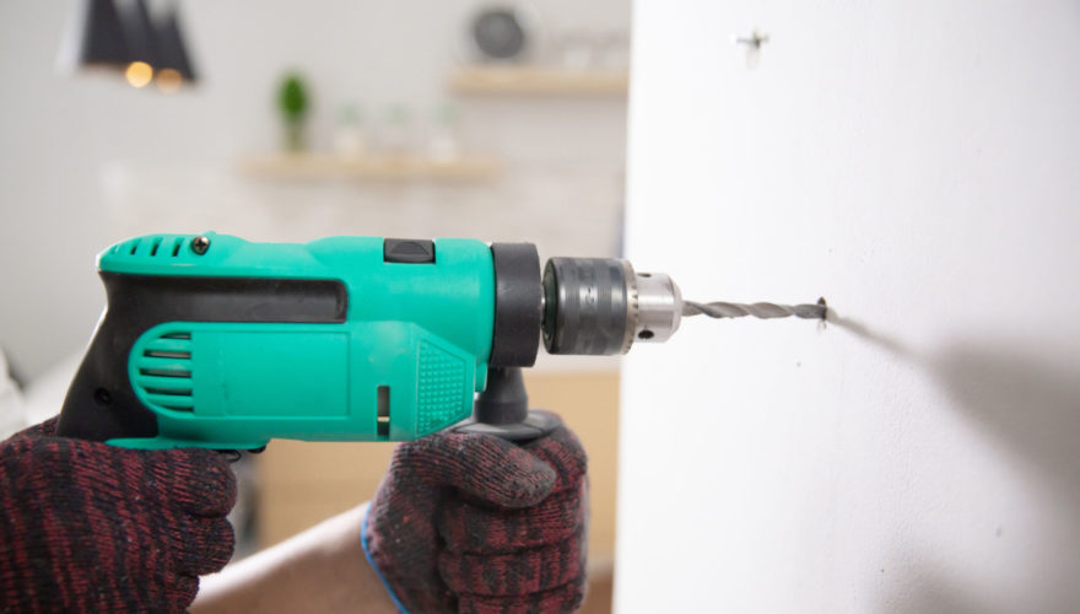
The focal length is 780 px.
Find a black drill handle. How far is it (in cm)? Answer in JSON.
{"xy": [507, 409], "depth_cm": 39.7}
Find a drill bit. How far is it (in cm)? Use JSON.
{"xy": [755, 310], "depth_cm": 33.7}
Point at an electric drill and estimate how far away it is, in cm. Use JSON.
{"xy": [338, 335], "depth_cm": 34.5}
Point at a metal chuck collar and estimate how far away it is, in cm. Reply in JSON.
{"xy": [605, 306], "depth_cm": 34.5}
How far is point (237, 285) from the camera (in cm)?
34.2
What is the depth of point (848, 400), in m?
0.316
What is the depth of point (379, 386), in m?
0.350
